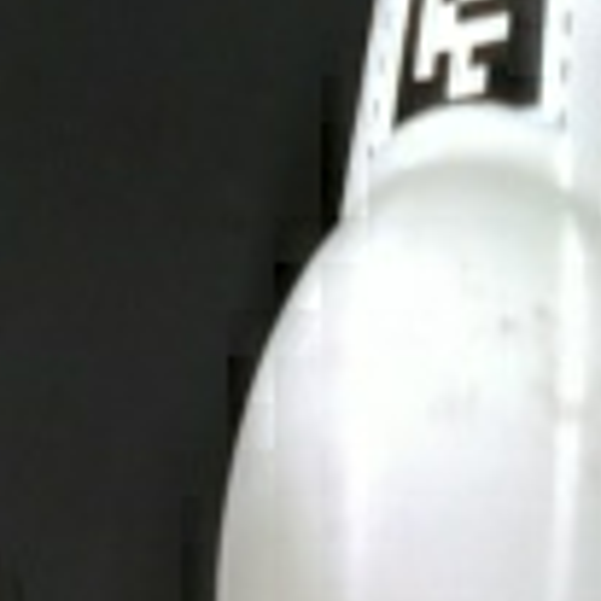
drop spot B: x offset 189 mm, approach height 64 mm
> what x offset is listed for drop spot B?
189 mm
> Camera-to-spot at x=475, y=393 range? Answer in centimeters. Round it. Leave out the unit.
9
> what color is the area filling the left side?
very dark, nearly black
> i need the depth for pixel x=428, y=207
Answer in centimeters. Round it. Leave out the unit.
10
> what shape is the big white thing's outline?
rounded, widening toward the bottom
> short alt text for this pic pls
Blurry close-up of a smooth white rounded object with a black-and-white patterned patch above it.
